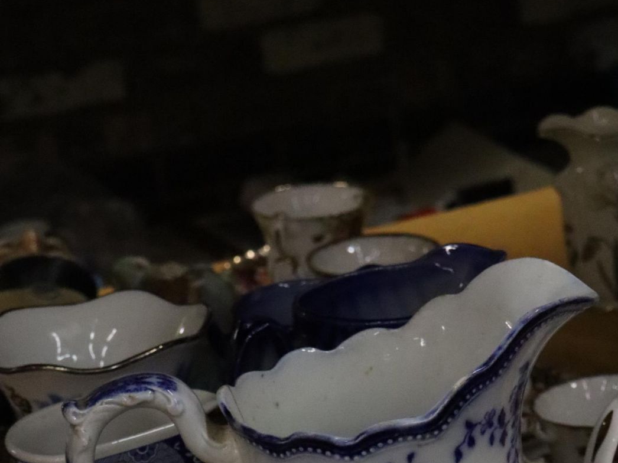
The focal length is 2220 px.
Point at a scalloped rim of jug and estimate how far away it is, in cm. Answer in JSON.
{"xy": [419, 421], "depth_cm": 103.3}
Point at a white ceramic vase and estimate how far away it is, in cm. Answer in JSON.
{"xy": [609, 198], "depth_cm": 162.9}
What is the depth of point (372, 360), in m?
1.14
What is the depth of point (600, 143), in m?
1.62
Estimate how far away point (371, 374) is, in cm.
113.7
